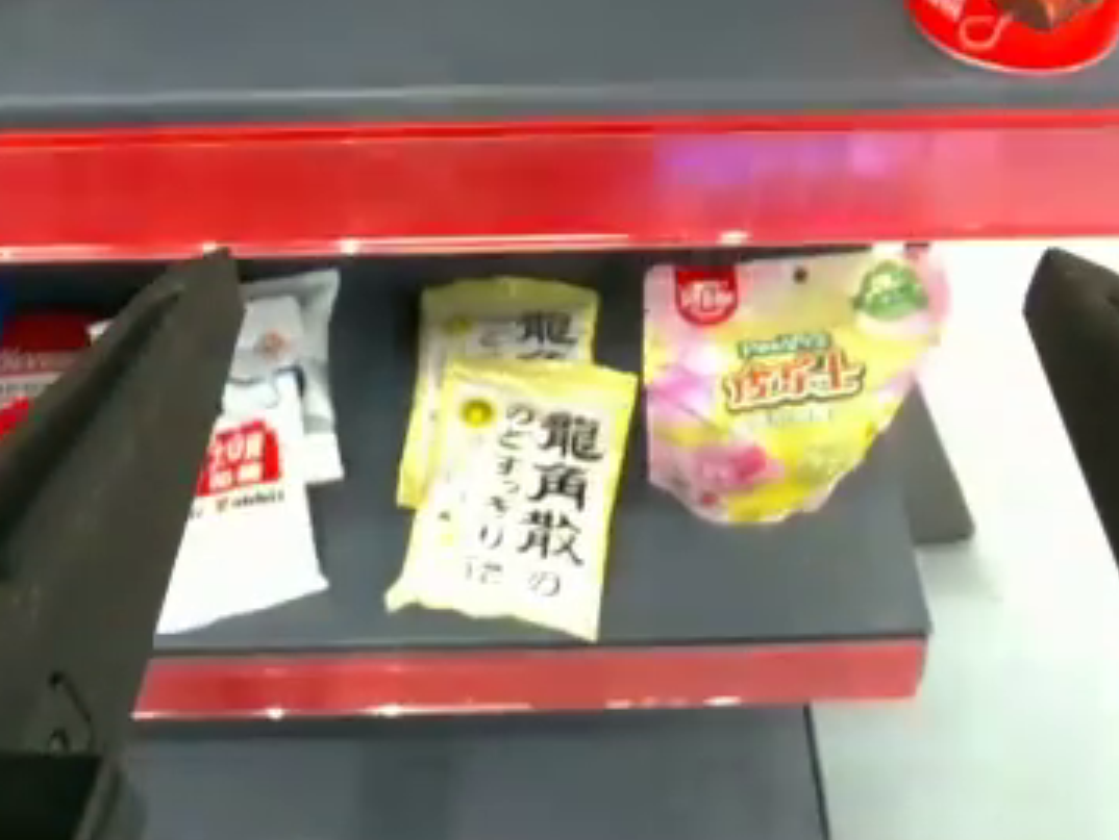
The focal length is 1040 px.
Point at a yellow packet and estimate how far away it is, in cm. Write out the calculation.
Position in the image: (507, 538)
Edge pixels: (433, 477), (611, 506)
Size in the image = √((611 - 433)² + (506 - 477)²) = 180 px
Real size ≈ 11.8 cm
Distance = focal length × real size / size in the image = 1040 × 11.8 / 180 = 68.2 cm
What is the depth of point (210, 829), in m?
0.936
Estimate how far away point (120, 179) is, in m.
0.304
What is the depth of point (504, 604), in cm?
63.2
